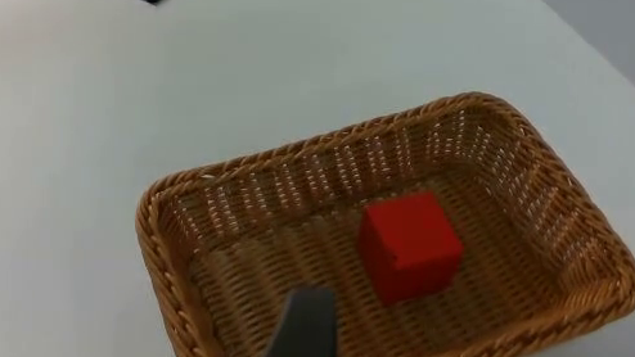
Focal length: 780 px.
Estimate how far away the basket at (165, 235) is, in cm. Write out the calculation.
Actual size ≈ 29.8 cm
Edges: (166, 326), (595, 206)
Size in the image = √((595 - 166)² + (326 - 206)²) = 445 px
Depth = focal length · actual size / size in the image = 780 · 29.8 / 445 = 52.2 cm
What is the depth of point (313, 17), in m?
0.731
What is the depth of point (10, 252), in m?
0.540
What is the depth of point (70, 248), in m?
0.546
